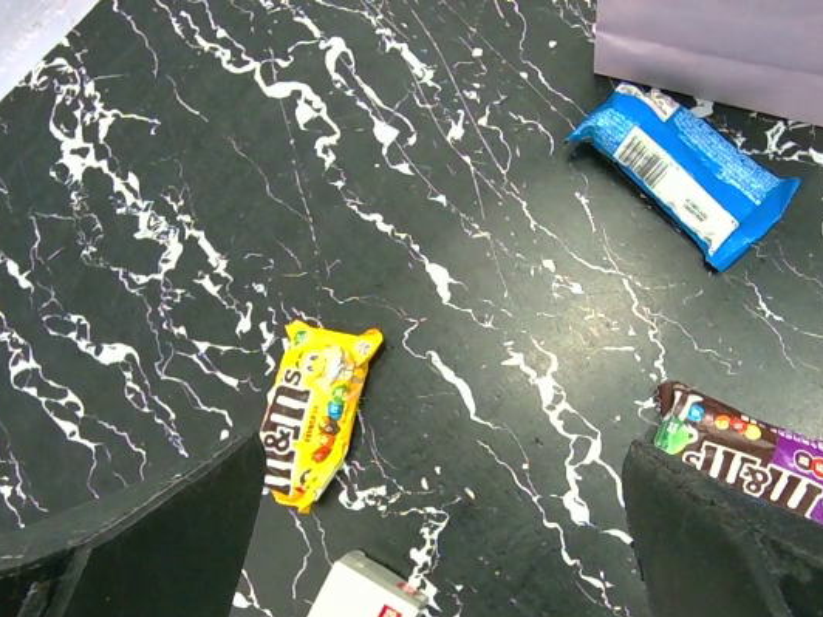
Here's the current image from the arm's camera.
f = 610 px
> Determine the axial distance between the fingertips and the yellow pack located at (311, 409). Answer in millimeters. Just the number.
138
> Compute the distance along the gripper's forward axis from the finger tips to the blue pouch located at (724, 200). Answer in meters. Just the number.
0.213
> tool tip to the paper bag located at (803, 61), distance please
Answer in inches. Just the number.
11.8
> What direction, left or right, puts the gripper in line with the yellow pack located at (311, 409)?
left
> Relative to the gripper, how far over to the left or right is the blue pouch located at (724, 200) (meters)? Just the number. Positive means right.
+0.156
